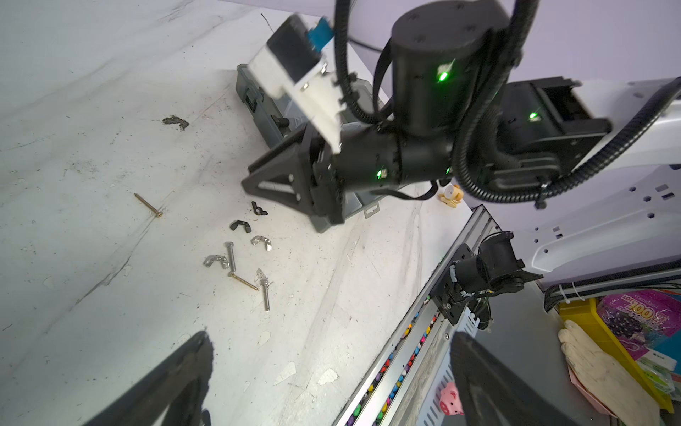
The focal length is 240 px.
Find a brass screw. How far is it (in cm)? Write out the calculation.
Location: (138, 196)
Endpoints: (134, 195), (161, 216)
Size in the image = √((161 - 134)² + (216 - 195)²) = 34 px
Physical size ≈ 3.8 cm
Distance = focal length · physical size / size in the image = 240 · 3.8 / 34 = 26.8 cm
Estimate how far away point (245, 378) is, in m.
0.265
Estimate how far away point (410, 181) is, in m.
0.217
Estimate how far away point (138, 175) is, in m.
0.297
